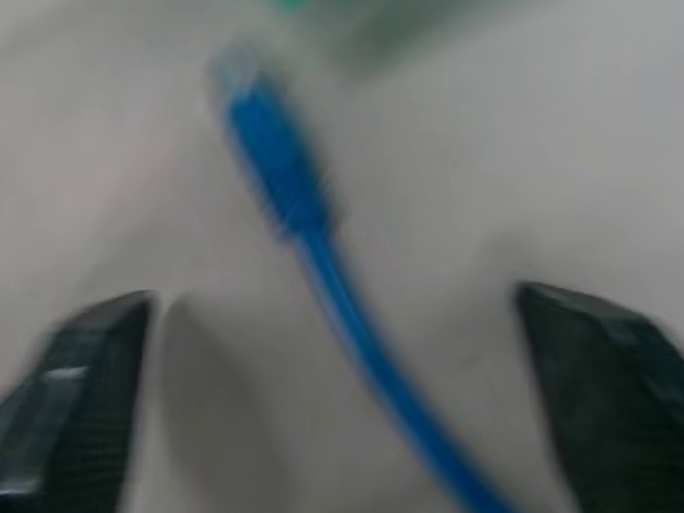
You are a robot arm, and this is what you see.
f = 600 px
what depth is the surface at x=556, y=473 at ~95 mm.
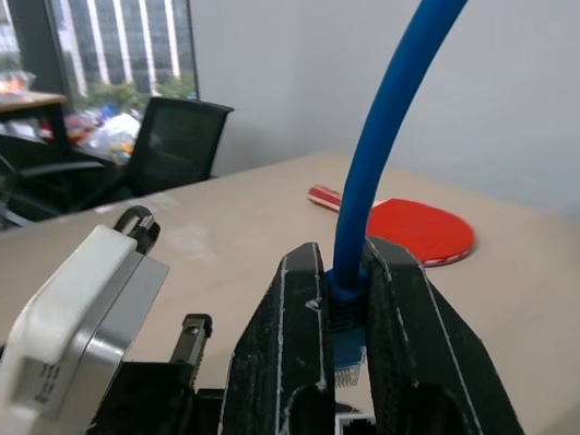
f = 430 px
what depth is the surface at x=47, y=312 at ~104 mm.
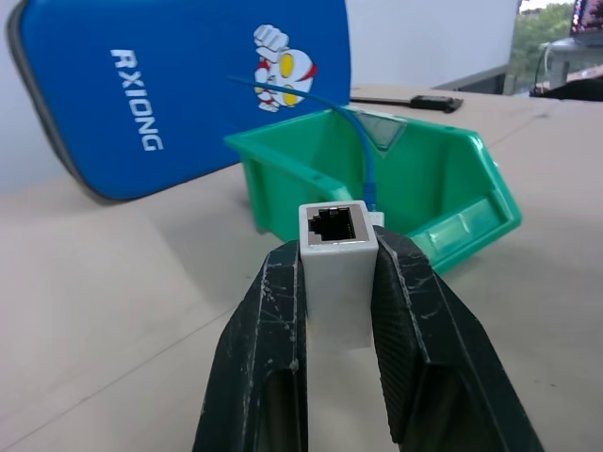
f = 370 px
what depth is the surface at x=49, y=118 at ~312 mm.
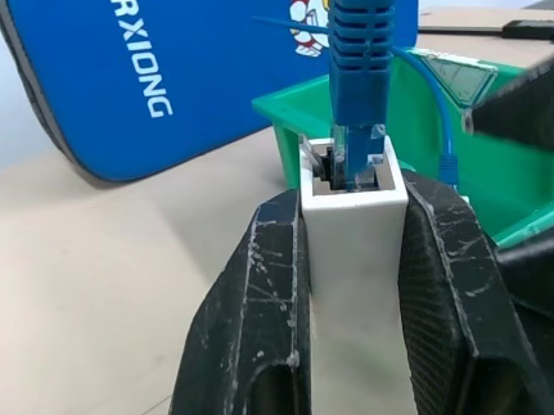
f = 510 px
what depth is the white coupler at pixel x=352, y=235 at ~84 mm.
